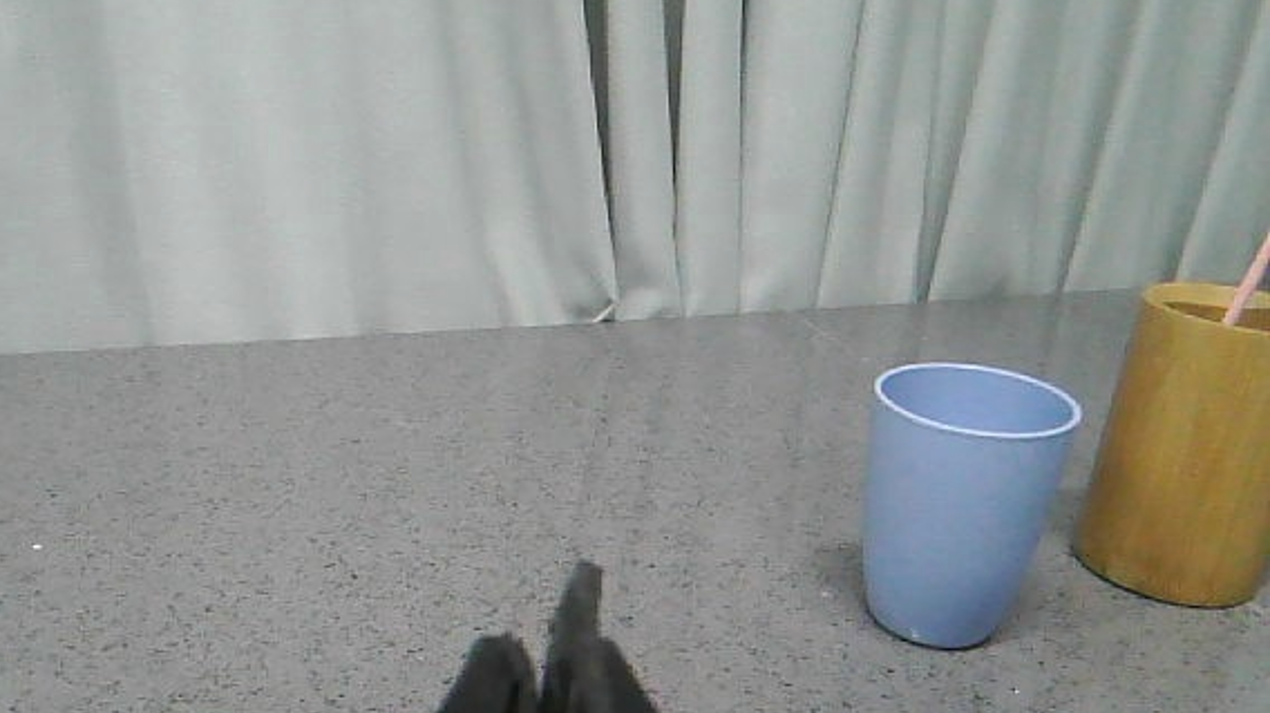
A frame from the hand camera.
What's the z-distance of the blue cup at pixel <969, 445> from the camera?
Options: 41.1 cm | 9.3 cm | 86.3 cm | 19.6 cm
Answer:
41.1 cm
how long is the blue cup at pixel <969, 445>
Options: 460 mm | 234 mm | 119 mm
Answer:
119 mm
